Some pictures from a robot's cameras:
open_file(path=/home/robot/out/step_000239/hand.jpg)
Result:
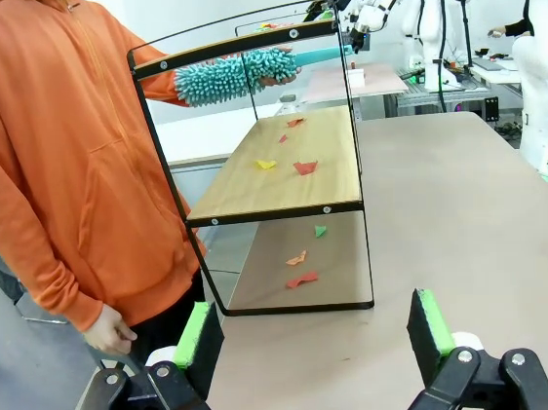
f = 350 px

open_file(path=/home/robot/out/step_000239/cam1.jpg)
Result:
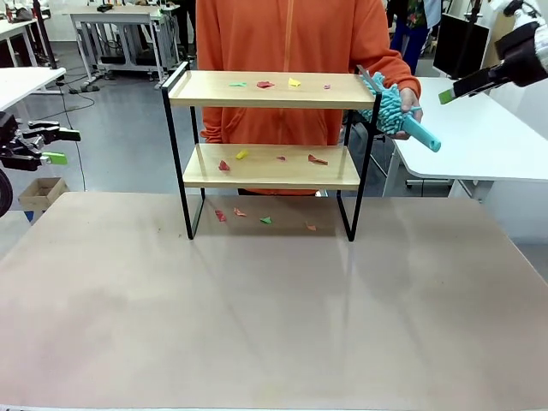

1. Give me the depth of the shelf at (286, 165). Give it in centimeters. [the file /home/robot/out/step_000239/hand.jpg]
47.4 cm
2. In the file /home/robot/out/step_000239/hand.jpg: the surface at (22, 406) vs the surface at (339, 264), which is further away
the surface at (22, 406)
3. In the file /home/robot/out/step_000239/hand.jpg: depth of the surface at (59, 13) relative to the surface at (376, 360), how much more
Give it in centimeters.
11.5 cm
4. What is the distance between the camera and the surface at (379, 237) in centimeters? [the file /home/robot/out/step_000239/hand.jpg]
55.8 cm
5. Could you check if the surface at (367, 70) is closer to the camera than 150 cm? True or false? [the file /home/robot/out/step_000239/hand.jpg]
false
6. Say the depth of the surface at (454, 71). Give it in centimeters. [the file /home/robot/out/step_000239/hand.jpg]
196.1 cm
